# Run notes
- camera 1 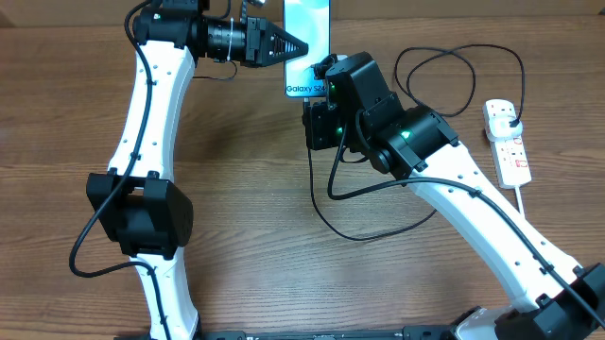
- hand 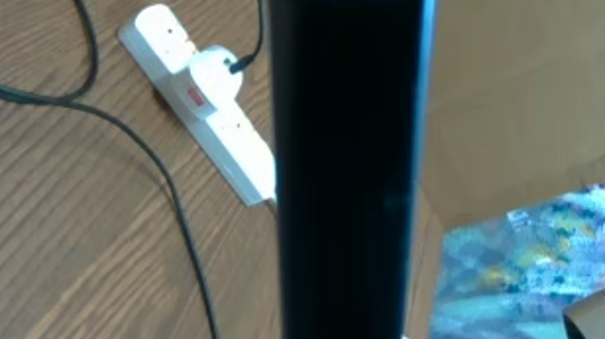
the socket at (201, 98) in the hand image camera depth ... 55.6 cm
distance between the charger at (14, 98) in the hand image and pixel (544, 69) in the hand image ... 70.0 cm
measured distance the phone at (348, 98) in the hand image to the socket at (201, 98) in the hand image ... 52.0 cm
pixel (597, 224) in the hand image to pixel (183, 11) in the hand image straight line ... 73.6 cm
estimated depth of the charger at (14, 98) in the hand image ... 45.6 cm
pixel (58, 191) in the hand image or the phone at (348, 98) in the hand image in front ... The phone at (348, 98) in the hand image
